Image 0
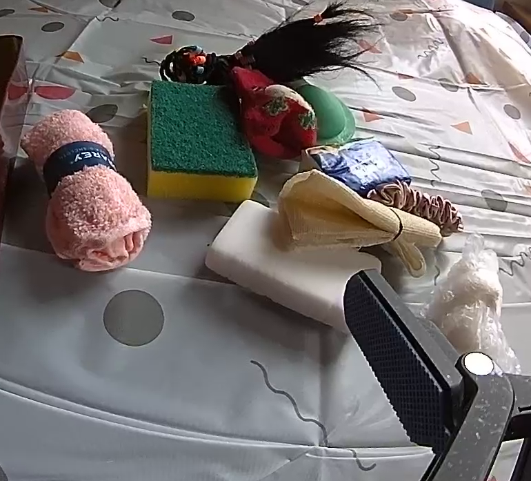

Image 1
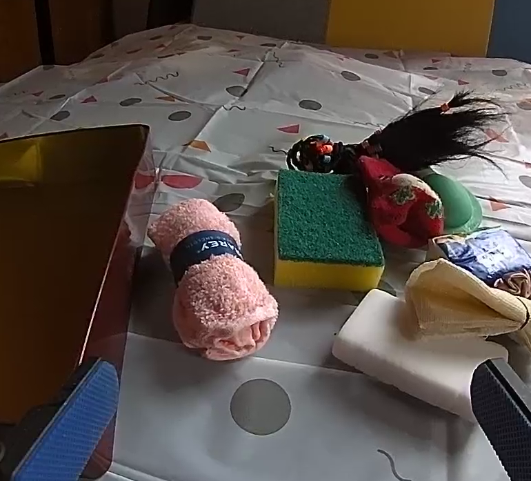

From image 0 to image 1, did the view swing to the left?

Yes.

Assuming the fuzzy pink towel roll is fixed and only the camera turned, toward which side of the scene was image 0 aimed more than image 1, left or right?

Right.

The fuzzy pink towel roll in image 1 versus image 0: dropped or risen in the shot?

Dropped.

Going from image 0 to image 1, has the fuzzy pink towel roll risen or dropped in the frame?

Dropped.

